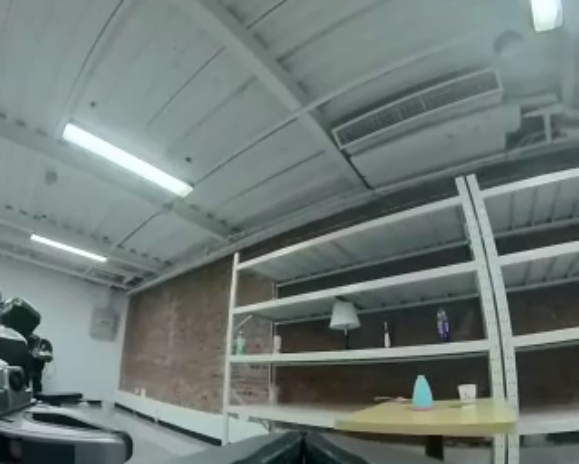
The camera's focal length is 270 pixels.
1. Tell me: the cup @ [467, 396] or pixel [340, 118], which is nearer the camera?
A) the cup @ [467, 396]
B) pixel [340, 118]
A
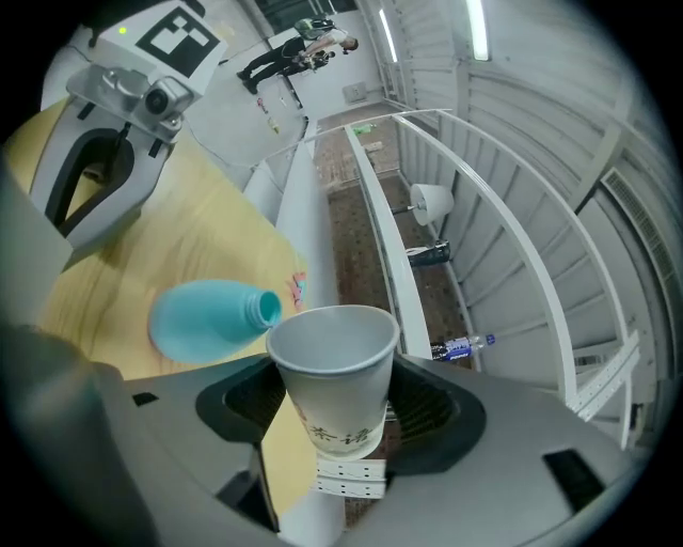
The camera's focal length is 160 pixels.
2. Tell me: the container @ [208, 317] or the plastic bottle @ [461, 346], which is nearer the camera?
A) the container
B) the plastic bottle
A
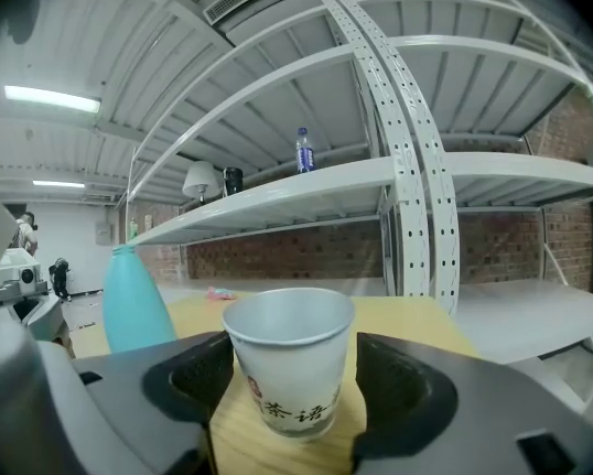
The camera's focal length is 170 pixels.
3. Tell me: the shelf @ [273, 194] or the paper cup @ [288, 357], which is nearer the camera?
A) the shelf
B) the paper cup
B
